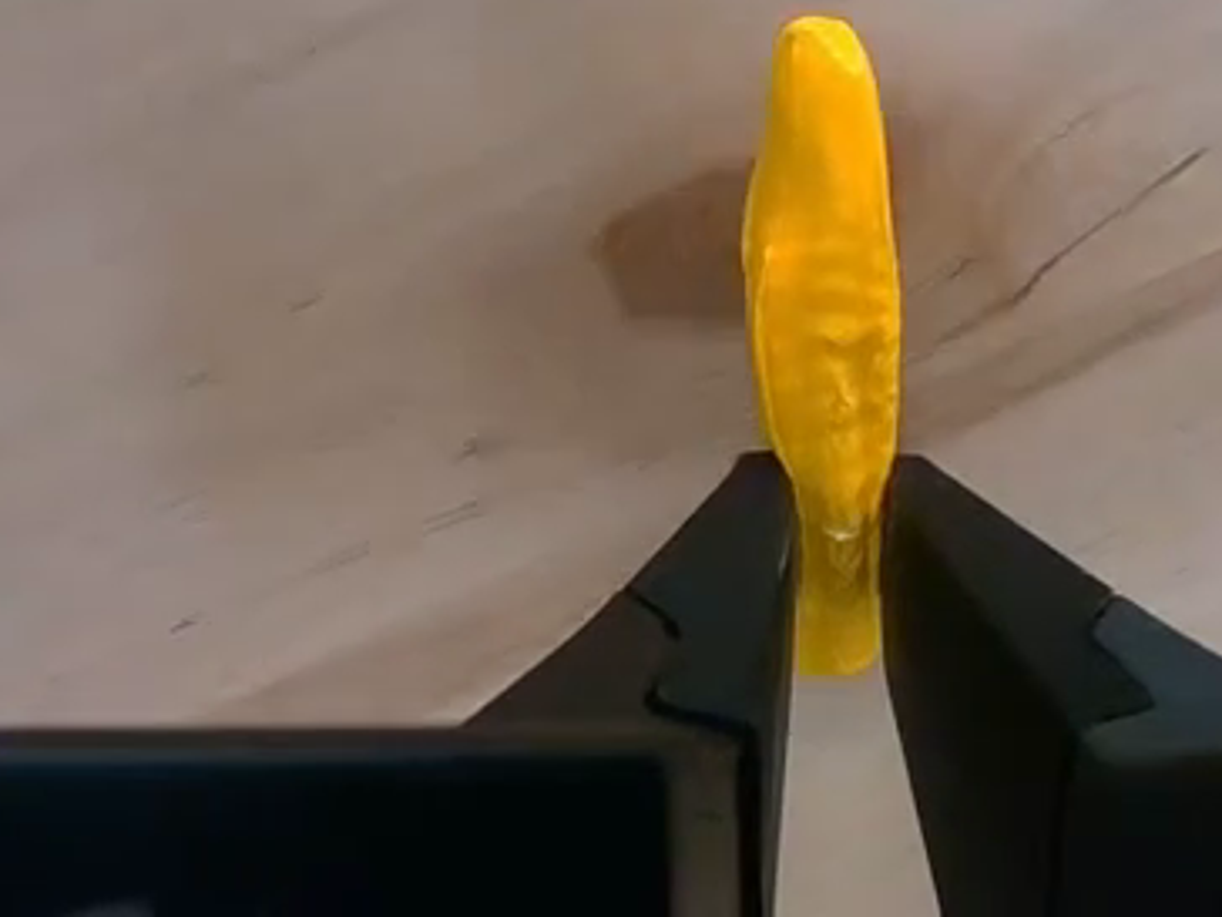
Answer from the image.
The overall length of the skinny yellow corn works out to 7 centimeters.
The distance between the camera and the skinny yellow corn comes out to 10 centimeters.
